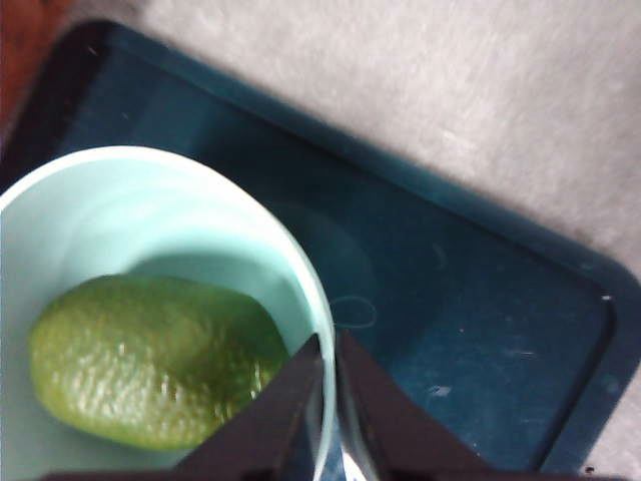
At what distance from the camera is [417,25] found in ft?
0.596

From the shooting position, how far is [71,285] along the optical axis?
6.35 inches

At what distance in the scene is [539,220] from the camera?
0.171 metres

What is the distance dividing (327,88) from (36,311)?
0.445 feet

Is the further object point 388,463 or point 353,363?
point 353,363

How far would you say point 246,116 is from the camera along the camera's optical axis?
190mm

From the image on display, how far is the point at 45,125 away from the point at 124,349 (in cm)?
13.3

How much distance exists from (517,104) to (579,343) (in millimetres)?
92

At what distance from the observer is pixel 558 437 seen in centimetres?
16.5

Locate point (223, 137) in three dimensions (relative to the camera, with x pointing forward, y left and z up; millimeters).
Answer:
(192, 44, 43)

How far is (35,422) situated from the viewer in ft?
0.491

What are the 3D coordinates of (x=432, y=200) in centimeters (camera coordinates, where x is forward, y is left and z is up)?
(17.5, -4.0, 1.5)

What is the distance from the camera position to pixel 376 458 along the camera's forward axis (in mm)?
72

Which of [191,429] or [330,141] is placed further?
[330,141]

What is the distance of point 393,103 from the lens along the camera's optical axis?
0.182m

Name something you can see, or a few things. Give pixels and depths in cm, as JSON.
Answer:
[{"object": "tray", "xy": [471, 321], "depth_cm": 17.3}, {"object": "olive-green avocado", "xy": [151, 366], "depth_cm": 13.0}, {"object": "bowl", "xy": [151, 191], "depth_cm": 14.8}]

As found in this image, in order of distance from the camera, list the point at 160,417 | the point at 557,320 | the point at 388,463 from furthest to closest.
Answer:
the point at 557,320, the point at 160,417, the point at 388,463

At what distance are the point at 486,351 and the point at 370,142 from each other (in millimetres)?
93
